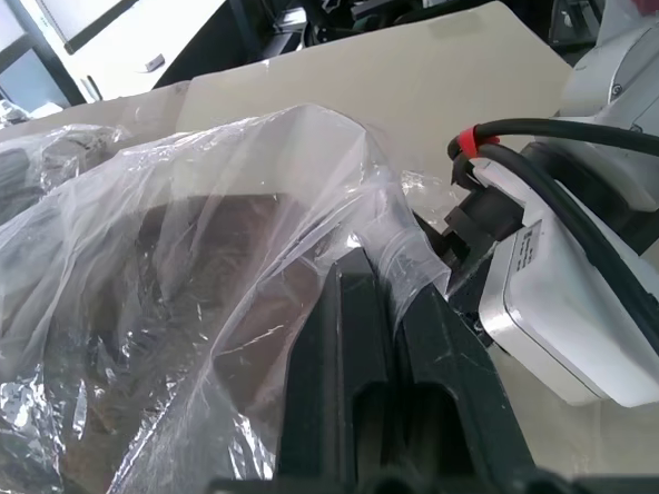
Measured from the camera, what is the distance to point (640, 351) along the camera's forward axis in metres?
0.11

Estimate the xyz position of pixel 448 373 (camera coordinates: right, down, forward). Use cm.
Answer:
(1.7, 1.8, 6.2)

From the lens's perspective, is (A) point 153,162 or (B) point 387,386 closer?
(B) point 387,386

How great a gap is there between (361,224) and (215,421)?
0.212 feet

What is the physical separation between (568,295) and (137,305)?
13.4cm

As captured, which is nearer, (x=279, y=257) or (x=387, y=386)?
(x=387, y=386)

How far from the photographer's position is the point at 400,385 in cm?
6.5

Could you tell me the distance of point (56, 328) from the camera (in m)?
0.15

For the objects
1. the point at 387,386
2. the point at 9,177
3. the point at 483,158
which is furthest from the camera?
the point at 9,177

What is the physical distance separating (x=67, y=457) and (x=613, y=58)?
0.739ft

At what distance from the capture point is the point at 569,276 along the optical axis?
0.11 m

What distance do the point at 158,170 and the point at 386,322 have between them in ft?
0.41

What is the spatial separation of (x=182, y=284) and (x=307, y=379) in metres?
0.10

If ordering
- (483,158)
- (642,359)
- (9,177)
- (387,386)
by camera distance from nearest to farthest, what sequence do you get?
(387,386), (642,359), (483,158), (9,177)

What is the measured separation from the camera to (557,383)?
0.12 m

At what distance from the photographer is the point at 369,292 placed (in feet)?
0.25

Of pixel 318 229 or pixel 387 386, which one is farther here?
pixel 318 229

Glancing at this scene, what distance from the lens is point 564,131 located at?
0.14 meters

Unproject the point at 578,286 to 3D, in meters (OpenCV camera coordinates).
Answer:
(0.064, 0.010, 0.111)

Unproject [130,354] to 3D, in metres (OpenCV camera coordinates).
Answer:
(-0.066, 0.036, 0.146)

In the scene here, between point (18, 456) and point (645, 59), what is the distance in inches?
9.54

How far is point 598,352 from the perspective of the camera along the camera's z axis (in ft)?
0.35

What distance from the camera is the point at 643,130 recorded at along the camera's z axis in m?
0.14
